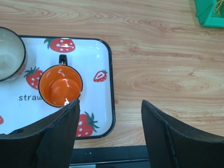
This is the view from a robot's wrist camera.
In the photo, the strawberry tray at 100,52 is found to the left of the gripper.
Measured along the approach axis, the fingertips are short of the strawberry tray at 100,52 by 26.6 cm.
